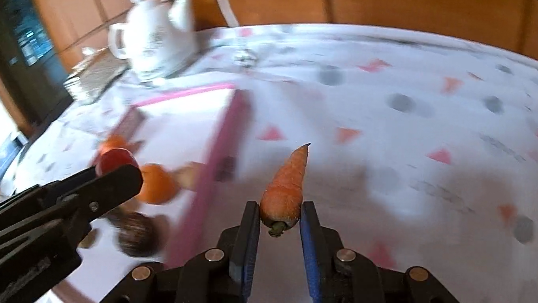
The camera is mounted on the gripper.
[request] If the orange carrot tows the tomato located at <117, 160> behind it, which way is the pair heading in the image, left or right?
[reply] right
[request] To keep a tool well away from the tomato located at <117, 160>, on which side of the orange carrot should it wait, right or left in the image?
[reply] right
